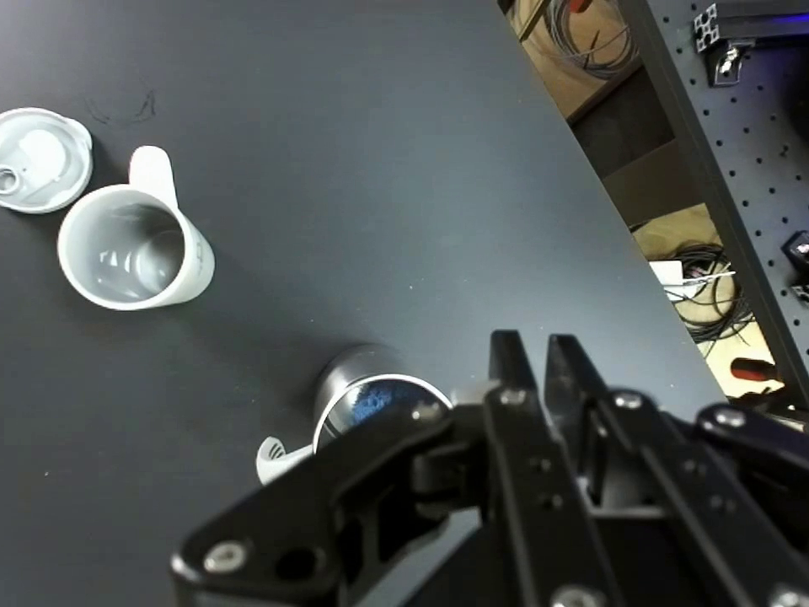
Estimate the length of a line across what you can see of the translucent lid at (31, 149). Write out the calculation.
Physical size ~ 9.0 cm
Edge pixels: (31, 108), (31, 213)
Apparent size = 213 - 108 = 105 px
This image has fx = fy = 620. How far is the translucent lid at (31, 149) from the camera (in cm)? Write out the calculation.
Distance = focal length * physical size / apparent size = 620 * 9.0 / 105 = 53.1 cm
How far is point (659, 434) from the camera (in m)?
0.111
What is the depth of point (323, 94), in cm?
56.4
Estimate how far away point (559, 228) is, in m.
0.594
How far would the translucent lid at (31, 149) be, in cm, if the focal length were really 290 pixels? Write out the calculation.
Distance = focal length * physical size / apparent size = 290 * 9.0 / 105 = 24.9 cm
